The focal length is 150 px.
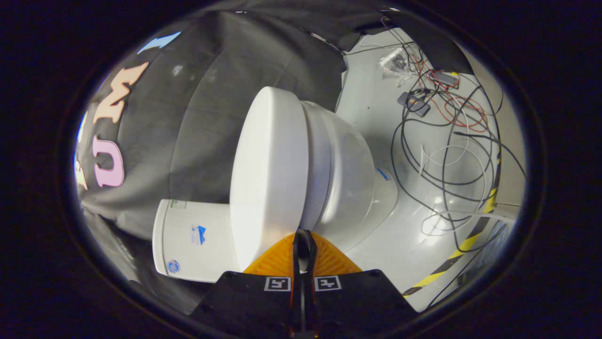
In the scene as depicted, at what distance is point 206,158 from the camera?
56.4 centimetres

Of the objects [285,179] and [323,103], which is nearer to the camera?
[285,179]

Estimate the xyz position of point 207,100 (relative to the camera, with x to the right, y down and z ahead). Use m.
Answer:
(-0.400, -0.353, 0.470)

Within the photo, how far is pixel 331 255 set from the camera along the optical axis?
0.096m

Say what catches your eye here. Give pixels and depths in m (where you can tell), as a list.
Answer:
- bowl (350, 183)
- white tank (193, 240): 0.330 m
- seat (316, 165)
- clear plastic bag (395, 63)
- black cloth wall (197, 103): 0.452 m

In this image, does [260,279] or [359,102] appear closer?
[260,279]

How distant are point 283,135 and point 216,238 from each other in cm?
44.4

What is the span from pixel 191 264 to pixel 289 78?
89.0cm

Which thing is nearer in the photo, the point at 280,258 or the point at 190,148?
the point at 280,258

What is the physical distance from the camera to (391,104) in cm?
39.7

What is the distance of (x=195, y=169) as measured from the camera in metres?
0.553

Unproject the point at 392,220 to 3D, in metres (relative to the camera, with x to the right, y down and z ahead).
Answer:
(0.221, 0.128, 0.329)

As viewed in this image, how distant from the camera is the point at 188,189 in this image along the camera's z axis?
56.1 cm

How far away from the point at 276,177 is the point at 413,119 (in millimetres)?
416

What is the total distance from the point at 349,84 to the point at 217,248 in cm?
90.4

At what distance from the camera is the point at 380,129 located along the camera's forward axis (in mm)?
437

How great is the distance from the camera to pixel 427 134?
0.925ft

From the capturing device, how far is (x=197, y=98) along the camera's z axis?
1.442 ft
